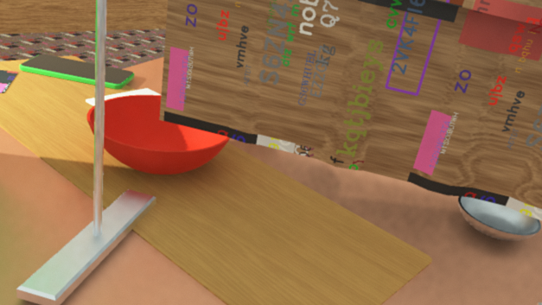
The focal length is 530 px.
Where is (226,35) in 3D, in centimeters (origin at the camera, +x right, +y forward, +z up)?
(-3.0, 36.3, 7.9)

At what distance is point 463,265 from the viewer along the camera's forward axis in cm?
51.6

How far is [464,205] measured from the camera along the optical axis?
2.003ft

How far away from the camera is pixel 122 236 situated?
463mm

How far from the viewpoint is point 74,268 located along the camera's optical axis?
0.407 m

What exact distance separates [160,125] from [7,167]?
17.4 cm

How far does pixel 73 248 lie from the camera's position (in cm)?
42.8

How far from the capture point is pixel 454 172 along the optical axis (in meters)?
0.358

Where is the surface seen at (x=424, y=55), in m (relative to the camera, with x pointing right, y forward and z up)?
(0.099, 0.337, 0.062)

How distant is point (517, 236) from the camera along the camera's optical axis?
54.6 centimetres

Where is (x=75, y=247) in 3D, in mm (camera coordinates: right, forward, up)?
(-155, 430, -76)

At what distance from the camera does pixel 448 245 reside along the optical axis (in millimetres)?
546

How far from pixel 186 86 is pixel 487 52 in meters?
0.205

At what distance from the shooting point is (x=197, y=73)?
14.94 inches
